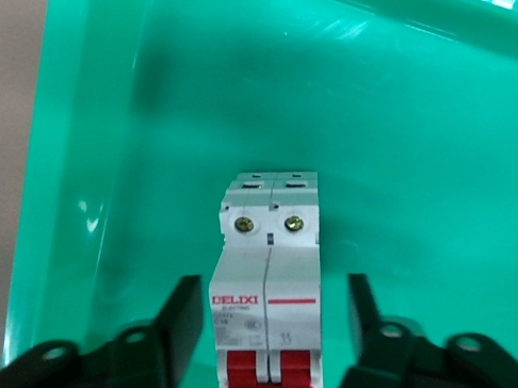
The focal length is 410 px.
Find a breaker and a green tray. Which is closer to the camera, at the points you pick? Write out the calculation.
Breaker: pixel (263, 291), depth ~ 13.3 cm
Green tray: pixel (236, 29), depth ~ 17.1 cm
Depths: 13.3 < 17.1
Answer: breaker
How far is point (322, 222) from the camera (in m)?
0.194
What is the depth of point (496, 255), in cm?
19.6
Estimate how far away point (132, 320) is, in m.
0.211
